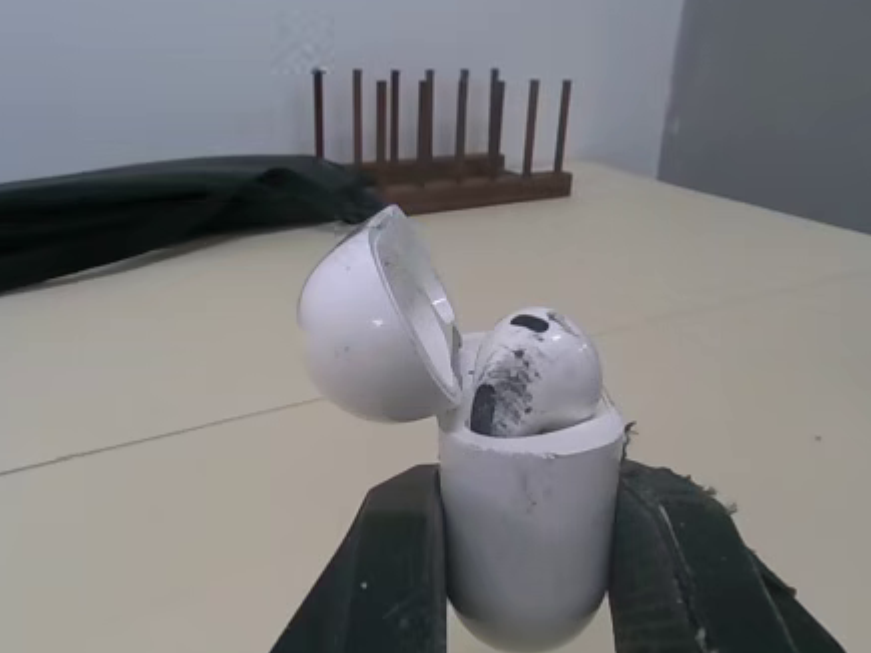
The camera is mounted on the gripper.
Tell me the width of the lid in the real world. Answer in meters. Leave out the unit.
0.017
